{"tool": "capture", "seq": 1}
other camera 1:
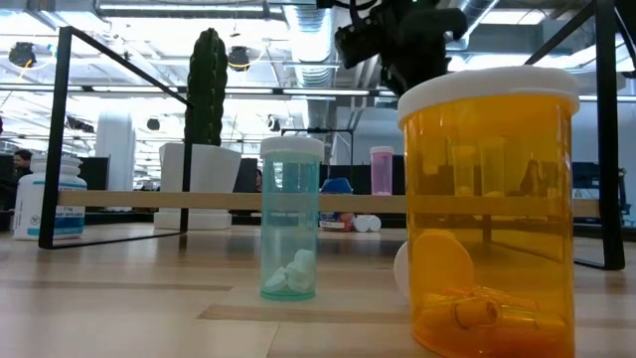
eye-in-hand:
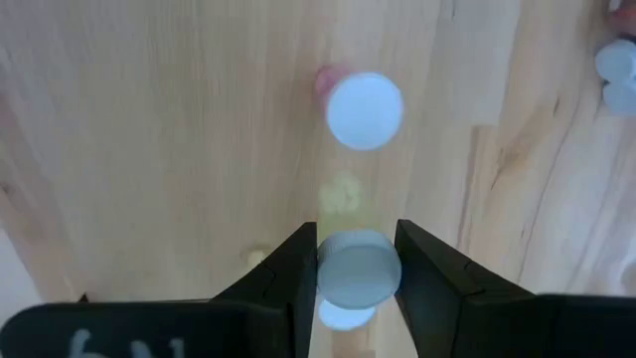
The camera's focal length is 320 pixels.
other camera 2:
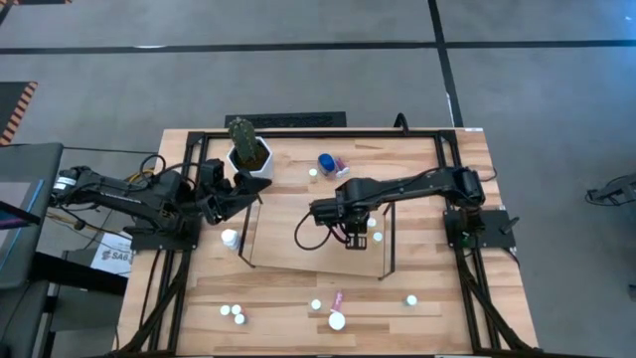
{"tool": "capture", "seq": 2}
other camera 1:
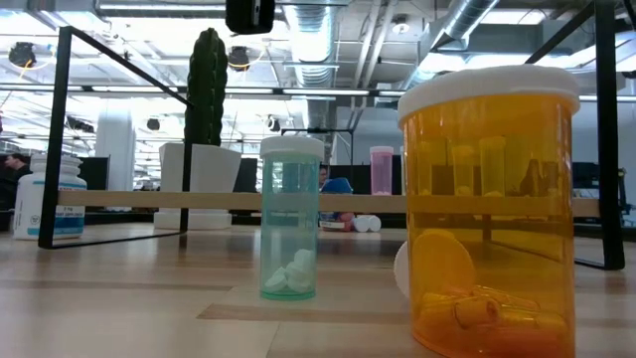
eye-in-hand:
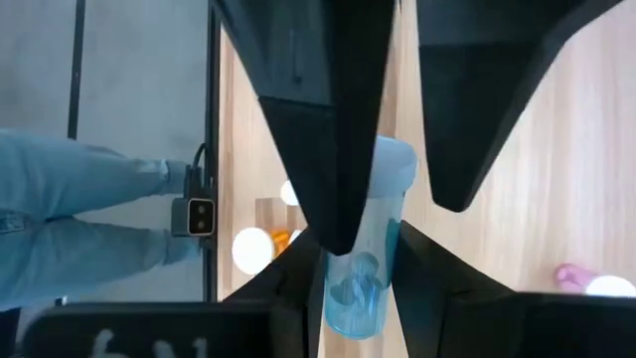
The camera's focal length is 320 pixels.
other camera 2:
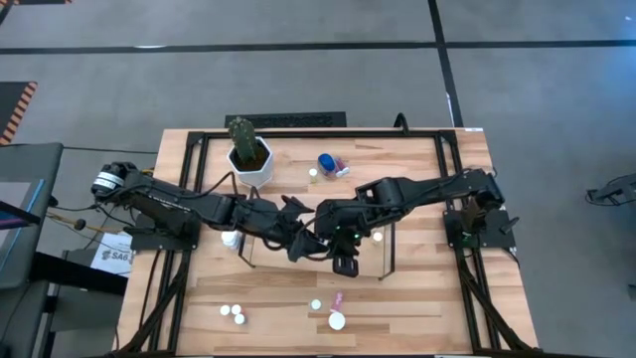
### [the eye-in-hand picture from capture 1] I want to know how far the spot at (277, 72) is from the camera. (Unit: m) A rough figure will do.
0.19m

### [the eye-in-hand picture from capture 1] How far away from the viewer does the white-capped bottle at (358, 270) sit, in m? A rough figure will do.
0.09m

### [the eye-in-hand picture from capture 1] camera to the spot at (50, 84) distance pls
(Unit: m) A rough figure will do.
0.18m

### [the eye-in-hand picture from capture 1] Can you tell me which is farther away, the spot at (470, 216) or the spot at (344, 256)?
The spot at (470, 216)

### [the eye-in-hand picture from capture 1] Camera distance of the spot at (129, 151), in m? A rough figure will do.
0.20m

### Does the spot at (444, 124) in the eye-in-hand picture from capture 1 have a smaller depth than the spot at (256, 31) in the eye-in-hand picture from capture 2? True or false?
False

